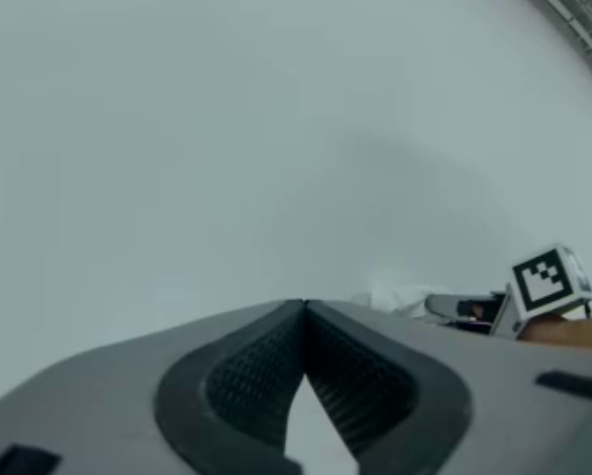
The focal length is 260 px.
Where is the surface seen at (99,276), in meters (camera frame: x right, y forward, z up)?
(-0.269, 0.324, -0.068)

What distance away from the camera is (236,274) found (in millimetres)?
375

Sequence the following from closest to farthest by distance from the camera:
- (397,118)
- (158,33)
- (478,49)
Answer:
(158,33) < (397,118) < (478,49)

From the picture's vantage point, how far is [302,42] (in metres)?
0.38

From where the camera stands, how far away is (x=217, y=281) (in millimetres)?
369

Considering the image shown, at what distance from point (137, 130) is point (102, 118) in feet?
0.20

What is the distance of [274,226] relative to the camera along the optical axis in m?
0.39

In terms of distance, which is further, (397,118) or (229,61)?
(397,118)

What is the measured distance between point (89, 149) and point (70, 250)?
145 millimetres

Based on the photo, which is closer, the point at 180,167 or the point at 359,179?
the point at 180,167

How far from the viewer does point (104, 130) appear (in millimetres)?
307

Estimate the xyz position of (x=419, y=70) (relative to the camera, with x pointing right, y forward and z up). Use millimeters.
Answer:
(274, 451, 346)

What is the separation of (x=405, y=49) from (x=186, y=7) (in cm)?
46.0

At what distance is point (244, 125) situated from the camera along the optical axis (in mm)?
362

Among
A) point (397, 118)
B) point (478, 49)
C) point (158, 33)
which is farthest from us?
point (478, 49)

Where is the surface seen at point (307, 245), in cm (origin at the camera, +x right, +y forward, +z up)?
(1.7, 40.1, -1.2)

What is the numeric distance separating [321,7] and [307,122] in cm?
26.3

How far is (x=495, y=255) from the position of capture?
1.729 ft

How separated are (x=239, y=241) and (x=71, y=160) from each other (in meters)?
0.27

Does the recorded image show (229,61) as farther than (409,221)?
No

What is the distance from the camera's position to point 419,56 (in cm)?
45.2

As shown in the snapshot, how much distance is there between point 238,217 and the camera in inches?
14.57

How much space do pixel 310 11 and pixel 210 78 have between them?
9.94 inches
